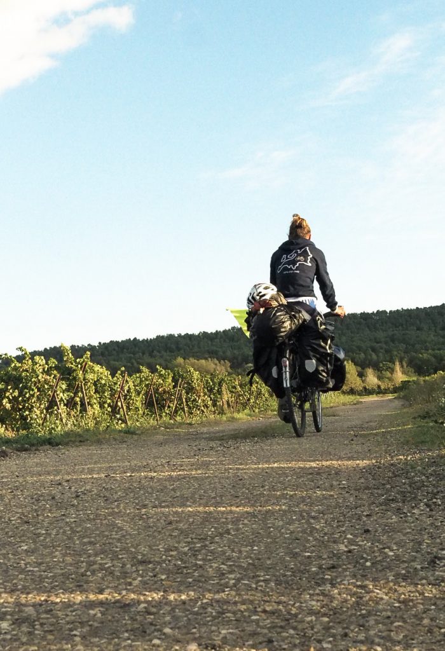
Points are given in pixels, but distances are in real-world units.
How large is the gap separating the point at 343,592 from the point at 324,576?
27cm

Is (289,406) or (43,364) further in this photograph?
(43,364)

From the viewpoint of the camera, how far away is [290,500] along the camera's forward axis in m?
5.15

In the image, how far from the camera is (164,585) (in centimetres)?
307

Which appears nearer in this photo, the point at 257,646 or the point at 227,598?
the point at 257,646

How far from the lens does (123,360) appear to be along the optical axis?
7394 centimetres

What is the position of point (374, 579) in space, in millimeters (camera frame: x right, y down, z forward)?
(657, 1100, 3049)

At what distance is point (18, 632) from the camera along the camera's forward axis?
98.0 inches

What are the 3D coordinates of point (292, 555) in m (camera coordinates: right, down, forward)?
(0.35, 1.16, 3.53)

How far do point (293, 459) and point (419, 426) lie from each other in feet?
13.4

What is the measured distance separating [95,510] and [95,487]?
1332mm

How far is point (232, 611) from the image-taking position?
2668 millimetres

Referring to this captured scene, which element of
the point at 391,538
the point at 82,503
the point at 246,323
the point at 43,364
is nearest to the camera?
the point at 391,538

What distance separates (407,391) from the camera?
113ft

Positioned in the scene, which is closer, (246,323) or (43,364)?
(246,323)

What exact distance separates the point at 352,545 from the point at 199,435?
13.2 metres

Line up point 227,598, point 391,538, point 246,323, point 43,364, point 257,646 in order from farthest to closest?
point 43,364 > point 246,323 > point 391,538 > point 227,598 > point 257,646

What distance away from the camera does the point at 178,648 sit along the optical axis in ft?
7.61

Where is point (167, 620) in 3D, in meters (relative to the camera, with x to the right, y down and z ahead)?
(-0.20, 1.09, 2.60)

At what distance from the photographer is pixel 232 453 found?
371 inches

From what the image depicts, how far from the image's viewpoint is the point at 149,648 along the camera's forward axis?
2336 millimetres

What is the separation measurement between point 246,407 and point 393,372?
32.0 metres

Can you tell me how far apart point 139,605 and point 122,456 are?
795cm
